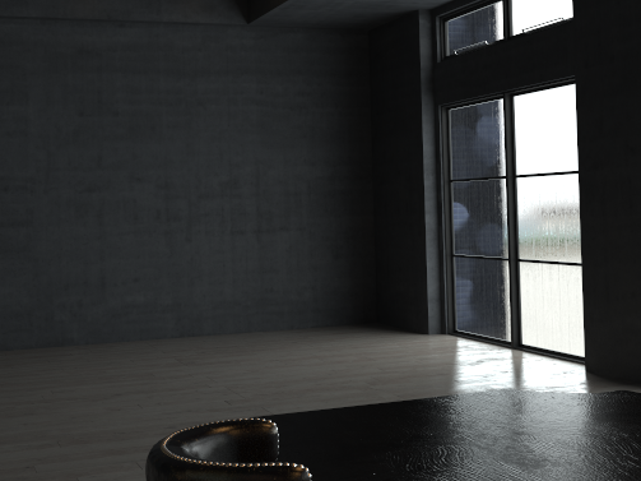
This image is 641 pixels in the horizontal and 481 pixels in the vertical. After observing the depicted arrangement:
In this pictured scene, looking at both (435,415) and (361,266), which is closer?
(435,415)

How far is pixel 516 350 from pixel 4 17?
692cm

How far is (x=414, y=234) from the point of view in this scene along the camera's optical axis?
531 inches

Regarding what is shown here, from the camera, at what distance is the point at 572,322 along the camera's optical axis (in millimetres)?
10689

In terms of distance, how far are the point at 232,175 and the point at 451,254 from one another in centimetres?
296

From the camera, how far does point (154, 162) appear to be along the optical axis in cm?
1382

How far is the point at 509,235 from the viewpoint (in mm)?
11656

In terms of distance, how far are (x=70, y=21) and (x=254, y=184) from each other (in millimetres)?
2934

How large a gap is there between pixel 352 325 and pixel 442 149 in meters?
2.77

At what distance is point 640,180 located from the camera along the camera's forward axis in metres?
9.06

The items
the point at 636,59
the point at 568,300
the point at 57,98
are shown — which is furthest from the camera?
the point at 57,98

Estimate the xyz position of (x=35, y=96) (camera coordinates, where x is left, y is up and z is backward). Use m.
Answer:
(3.31, 1.68, -13.35)

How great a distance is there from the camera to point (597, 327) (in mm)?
9794

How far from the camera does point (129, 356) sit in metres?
12.4

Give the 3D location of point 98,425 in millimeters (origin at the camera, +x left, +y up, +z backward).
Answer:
(1599, -1333, -8450)

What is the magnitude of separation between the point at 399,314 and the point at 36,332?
4294 millimetres

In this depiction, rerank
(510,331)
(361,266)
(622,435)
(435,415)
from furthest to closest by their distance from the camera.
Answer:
(361,266) → (510,331) → (435,415) → (622,435)

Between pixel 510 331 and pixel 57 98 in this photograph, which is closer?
pixel 510 331

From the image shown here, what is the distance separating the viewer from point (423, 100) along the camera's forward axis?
13147 mm

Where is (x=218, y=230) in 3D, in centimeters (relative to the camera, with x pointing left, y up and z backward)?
(125, 13, -1409)

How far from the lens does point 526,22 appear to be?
1125 centimetres

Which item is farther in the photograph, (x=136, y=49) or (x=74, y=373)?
(x=136, y=49)

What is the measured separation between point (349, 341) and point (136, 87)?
3999mm
